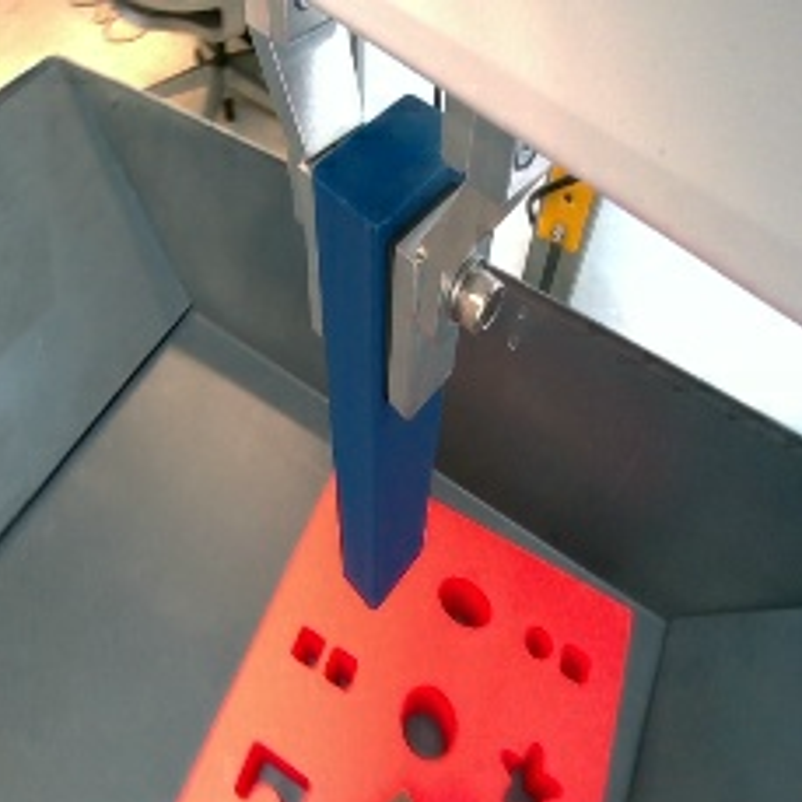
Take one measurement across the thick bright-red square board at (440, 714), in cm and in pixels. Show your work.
Real span ≈ 24.5 cm
Edges: (234, 680), (611, 743)
Span in pixels = sqrt((611 - 234)^2 + (743 - 680)^2) = 382 px
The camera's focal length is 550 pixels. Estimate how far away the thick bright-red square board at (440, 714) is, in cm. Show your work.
Distance from the camera = focal length * real span / span in pixels = 550 * 24.5 / 382 = 35.3 cm
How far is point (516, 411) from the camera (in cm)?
42.6
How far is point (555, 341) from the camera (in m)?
0.386
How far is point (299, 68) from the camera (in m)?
0.121
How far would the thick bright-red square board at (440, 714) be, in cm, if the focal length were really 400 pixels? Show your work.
Distance from the camera = focal length * real span / span in pixels = 400 * 24.5 / 382 = 25.7 cm
